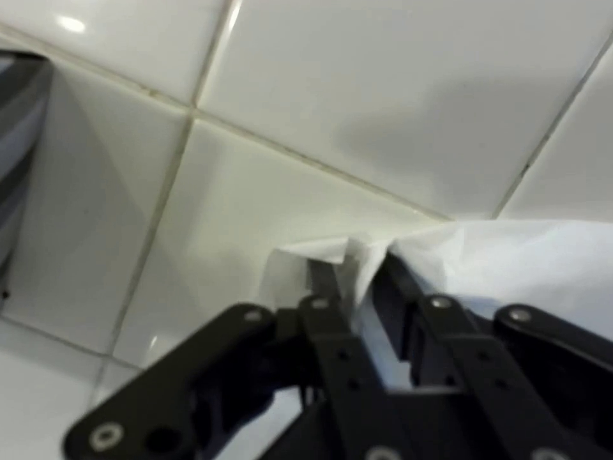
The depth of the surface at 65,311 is 186 millimeters.
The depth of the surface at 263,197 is 168 millimeters.
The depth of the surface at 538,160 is 163 millimeters.
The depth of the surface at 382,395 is 88 millimeters.
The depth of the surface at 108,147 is 162 millimeters.
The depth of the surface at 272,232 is 173 millimeters.
